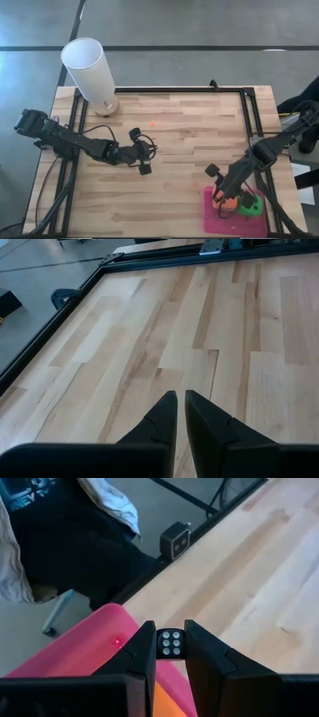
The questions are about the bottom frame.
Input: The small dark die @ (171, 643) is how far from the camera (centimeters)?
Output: approx. 10.1 centimeters
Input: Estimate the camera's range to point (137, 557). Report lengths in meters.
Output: approx. 0.646 meters
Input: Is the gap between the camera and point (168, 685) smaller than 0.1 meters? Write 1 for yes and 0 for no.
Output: 0
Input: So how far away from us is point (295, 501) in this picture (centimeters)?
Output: approx. 45.9 centimeters
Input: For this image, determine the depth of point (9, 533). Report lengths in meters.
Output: approx. 0.604 meters
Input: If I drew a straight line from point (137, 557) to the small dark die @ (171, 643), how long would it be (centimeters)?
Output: approx. 56.8 centimeters
